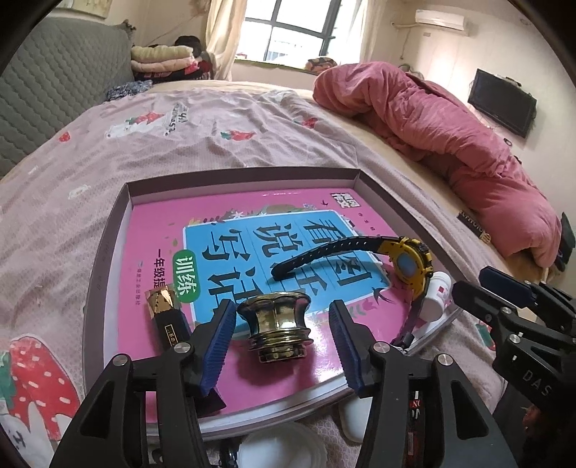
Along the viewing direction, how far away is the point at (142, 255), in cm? Approximately 16.0 centimetres.
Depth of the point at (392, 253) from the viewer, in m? Approximately 0.187 metres.
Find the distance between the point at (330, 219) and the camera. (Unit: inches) Approximately 9.5 inches.
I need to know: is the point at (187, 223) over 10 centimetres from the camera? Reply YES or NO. YES.
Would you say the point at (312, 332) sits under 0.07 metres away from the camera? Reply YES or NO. NO.
